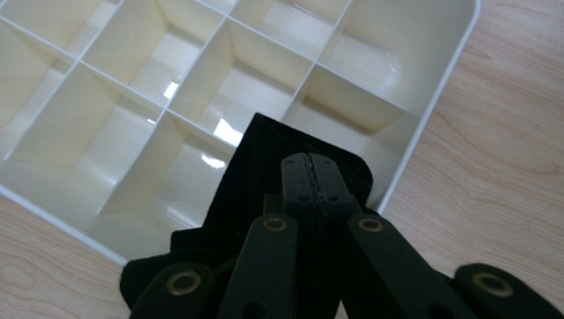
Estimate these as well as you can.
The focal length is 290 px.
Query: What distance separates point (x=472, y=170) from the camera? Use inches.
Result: 7.9
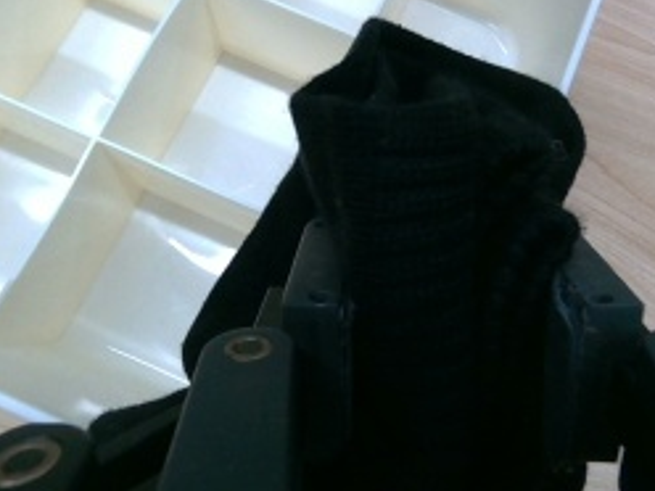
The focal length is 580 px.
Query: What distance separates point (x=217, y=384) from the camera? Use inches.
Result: 2.6
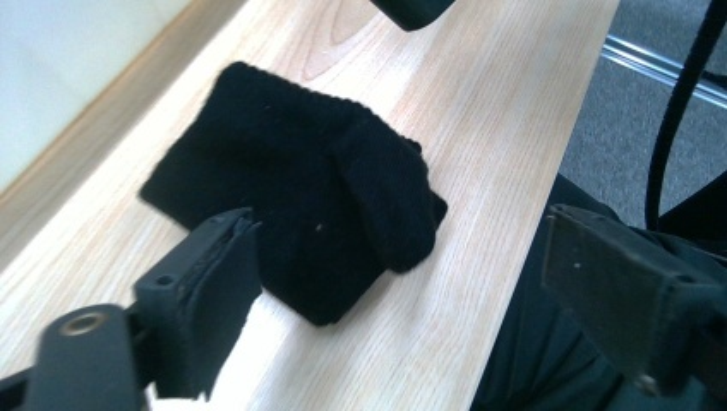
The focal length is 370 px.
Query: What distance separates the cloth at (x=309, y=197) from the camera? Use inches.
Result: 5.2
